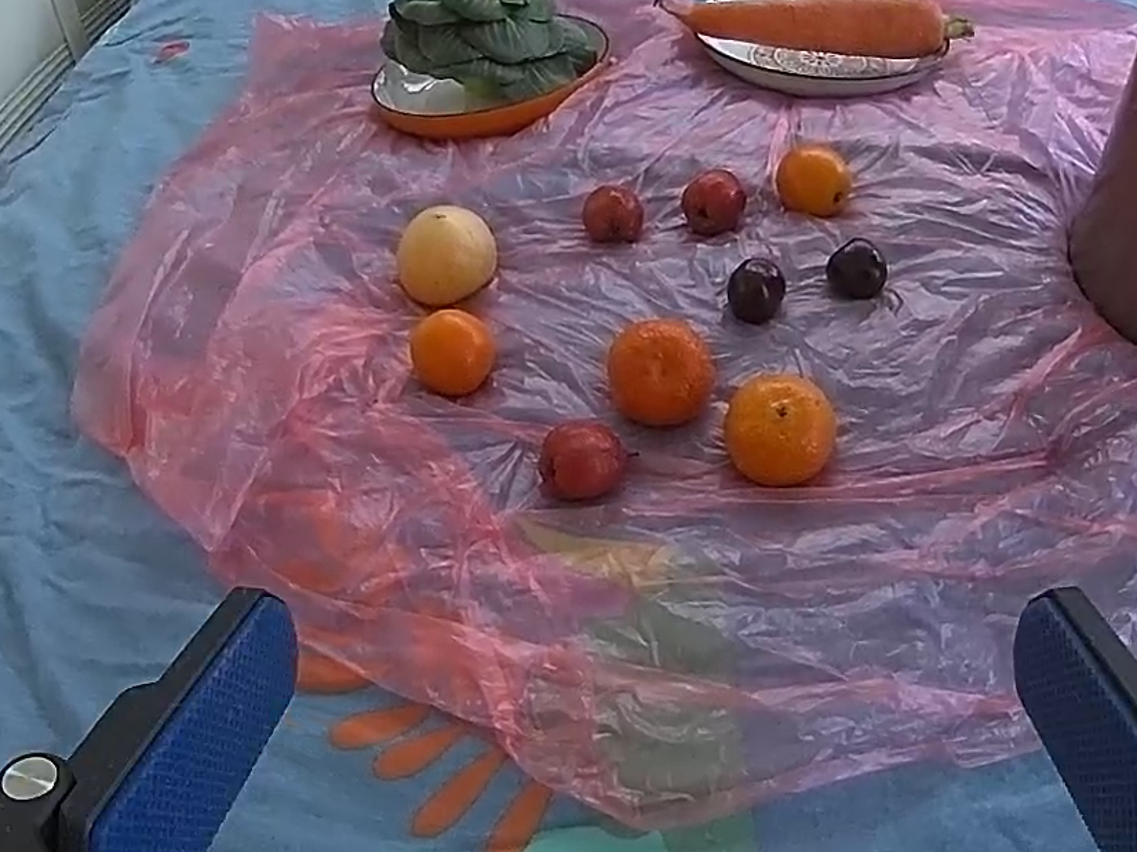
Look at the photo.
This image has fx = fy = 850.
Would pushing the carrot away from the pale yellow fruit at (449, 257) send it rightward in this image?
yes
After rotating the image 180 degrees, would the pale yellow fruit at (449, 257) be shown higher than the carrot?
yes
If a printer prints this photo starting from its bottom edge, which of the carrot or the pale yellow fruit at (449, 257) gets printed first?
the pale yellow fruit
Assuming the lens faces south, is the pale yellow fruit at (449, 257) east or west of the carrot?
east
